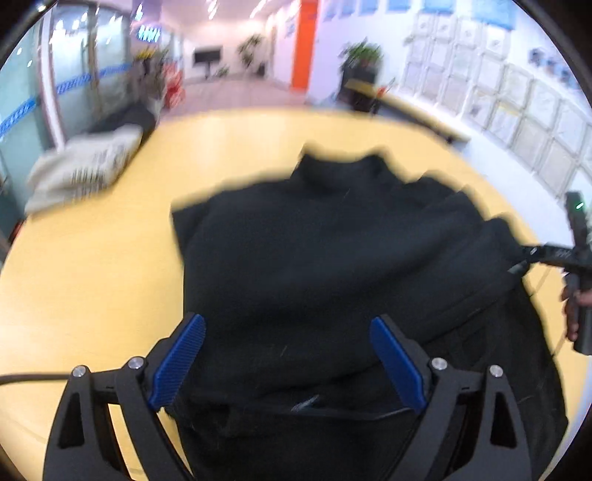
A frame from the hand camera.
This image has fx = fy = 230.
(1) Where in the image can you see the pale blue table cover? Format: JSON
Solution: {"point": null}
